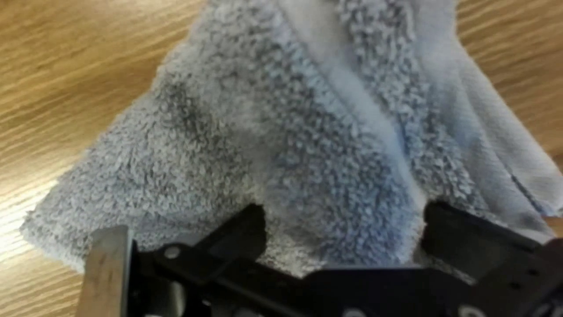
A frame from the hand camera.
From the look of it, the spot at pixel <194, 142> is 137 mm from the camera.
In this image, the depth of the spot at pixel <147, 220> is roughly 146 mm.
The camera sees the spot at pixel <548, 27> at a depth of 126 mm.
